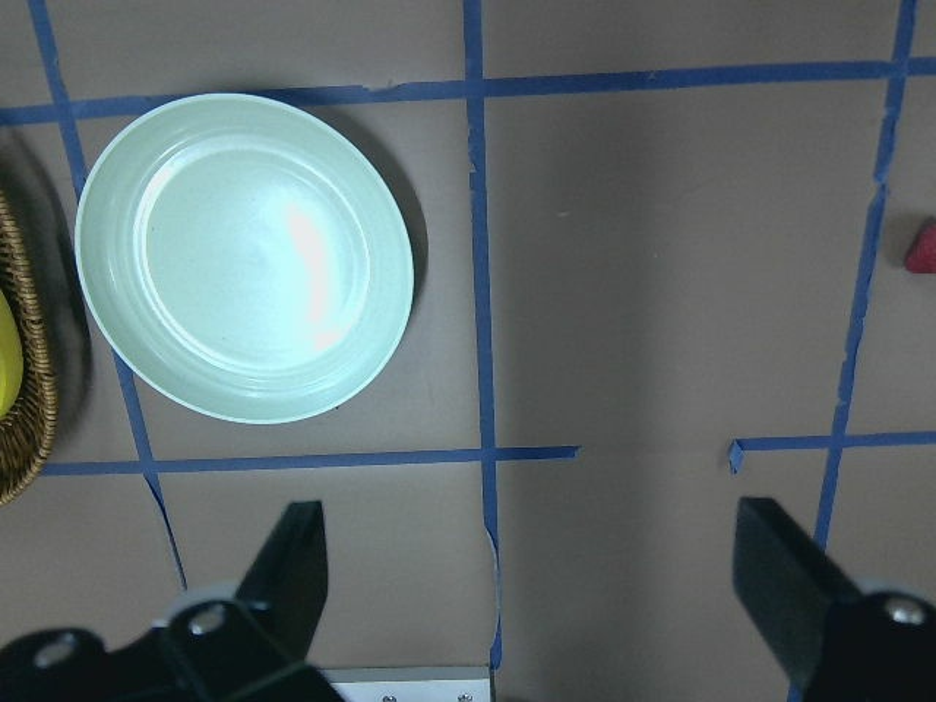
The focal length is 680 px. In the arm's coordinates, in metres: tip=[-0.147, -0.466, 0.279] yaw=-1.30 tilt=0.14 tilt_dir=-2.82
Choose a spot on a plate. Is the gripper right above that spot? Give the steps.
Plate: pixel (242, 242)
Spot straight below the gripper: (503, 260)
Gap right in the image ~ -0.158 m
Gap up in the image ~ 0.016 m
Image right, in the arm's axes = (cos(yaw), sin(yaw)) = (cos(-1.30), sin(-1.30)) = (0.267, -0.964)
Image up, in the arm's axes = (-sin(yaw), cos(yaw)) = (0.964, 0.267)
Move = gap right * image right + gap up * image up = -0.158 * (0.267, -0.964) + 0.016 * (0.964, 0.267) = (-0.027, 0.157) m
Target = tip + move = (-0.147, -0.466) + (-0.027, 0.157) = (-0.174, -0.309) m
Distance to move = sqrt((-0.027)**2 + 0.157**2) = 0.159 m
Lined up (within 0.02 m)? 0.159 >= 0.02, so no
